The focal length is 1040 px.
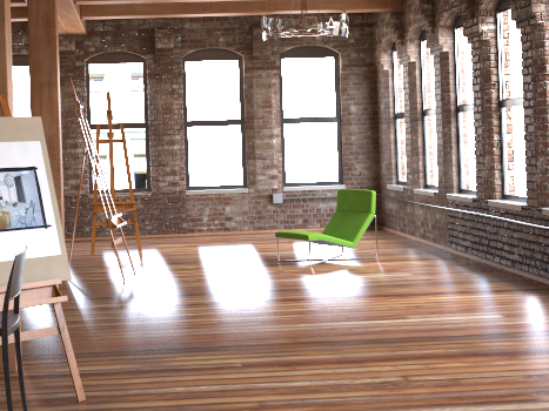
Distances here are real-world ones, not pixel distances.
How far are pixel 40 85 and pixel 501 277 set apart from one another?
16.4ft

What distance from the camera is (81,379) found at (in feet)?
20.3

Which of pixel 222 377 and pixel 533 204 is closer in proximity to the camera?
pixel 222 377

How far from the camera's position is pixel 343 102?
16.1 metres

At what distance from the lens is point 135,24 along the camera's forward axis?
15458 millimetres

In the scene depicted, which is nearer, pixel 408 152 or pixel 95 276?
pixel 95 276

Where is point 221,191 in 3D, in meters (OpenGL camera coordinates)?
(-0.81, 0.21, -15.81)

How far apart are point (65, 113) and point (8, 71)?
916 centimetres

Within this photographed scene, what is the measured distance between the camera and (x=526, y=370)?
6.22 meters

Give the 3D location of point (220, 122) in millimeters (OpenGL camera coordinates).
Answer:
(-830, 1271, -15905)

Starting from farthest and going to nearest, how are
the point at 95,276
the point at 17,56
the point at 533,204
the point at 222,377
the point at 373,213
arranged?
the point at 17,56 → the point at 373,213 → the point at 95,276 → the point at 533,204 → the point at 222,377

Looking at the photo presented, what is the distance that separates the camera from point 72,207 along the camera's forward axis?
1553 centimetres

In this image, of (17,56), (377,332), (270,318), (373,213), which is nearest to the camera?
(377,332)

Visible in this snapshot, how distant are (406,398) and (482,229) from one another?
6.15 meters

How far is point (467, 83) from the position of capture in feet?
40.4

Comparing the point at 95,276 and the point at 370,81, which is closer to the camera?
the point at 95,276

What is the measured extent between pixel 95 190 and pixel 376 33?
4996 millimetres

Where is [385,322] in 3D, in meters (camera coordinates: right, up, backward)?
(0.82, -0.87, -7.92)

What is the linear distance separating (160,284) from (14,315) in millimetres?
6183

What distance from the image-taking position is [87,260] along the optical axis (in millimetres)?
12777

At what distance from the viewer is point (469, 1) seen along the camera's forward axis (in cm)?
1122

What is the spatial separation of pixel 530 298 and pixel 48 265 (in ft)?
15.3

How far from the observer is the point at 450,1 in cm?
1203
